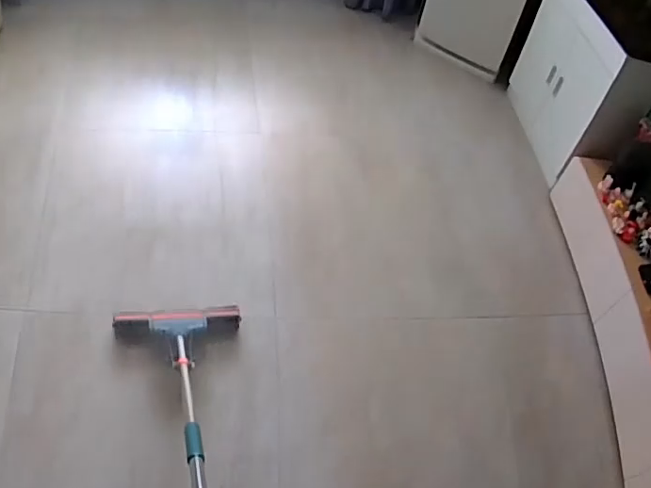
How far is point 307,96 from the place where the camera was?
2396 mm

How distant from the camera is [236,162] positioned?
2184 mm

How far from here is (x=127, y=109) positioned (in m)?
2.207

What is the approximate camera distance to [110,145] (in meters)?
2.132

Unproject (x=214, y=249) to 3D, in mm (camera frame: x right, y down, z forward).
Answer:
(-381, 19, 1958)

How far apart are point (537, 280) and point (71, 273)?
66.63 inches

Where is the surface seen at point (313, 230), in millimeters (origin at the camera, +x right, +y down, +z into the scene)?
(-42, -45, 2022)

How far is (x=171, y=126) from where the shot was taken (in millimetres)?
2239

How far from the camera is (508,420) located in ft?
5.841

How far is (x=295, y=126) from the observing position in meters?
2.311

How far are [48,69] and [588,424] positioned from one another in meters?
2.583

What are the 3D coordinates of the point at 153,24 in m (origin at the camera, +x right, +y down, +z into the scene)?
(-0.757, -1.044, 2.514)

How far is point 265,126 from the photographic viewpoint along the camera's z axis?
7.574ft

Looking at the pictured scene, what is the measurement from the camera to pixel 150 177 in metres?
2.047
